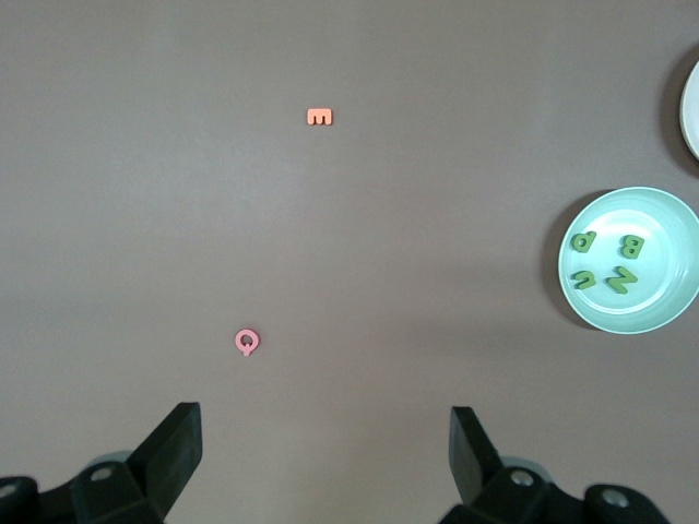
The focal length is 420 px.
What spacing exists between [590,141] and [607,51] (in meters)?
0.117

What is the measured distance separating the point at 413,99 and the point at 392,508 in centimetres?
59.4

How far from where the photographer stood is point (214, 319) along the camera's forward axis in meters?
0.606

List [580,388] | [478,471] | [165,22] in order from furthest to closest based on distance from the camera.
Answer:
[580,388] > [165,22] > [478,471]

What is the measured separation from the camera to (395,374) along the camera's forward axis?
24.07 inches

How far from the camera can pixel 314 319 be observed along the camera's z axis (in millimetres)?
604

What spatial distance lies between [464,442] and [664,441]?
67.8cm

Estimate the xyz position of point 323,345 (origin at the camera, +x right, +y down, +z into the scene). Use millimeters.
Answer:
(-42, 113, 608)

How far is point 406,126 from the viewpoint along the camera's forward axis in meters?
0.571

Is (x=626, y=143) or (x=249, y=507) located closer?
(x=626, y=143)

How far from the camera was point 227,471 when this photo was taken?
2.079 ft

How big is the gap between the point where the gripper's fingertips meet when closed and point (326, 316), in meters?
0.439

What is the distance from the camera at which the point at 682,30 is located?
553 millimetres

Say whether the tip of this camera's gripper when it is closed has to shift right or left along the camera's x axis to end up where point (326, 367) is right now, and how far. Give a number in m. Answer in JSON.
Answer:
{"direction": "left", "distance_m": 0.029}

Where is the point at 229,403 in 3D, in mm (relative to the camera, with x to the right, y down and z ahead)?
(-181, 201, 621)

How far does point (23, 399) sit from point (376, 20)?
2.433 feet

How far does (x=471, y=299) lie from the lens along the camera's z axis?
0.597m

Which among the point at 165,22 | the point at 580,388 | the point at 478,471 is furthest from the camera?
the point at 580,388

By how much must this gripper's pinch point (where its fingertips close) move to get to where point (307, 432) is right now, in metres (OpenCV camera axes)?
(-0.057, 0.184, 0.460)

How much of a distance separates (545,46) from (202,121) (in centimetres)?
47.1

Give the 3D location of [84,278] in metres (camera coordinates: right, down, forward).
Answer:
(-0.385, 0.018, 0.602)

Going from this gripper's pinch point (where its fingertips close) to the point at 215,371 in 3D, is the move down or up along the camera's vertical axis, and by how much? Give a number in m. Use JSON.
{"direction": "down", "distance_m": 0.091}

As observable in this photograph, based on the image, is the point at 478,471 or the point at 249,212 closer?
the point at 478,471

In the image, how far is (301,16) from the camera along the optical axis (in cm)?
55.7

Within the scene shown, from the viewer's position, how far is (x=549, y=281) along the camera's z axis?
0.593 m

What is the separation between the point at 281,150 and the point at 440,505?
57.2 centimetres
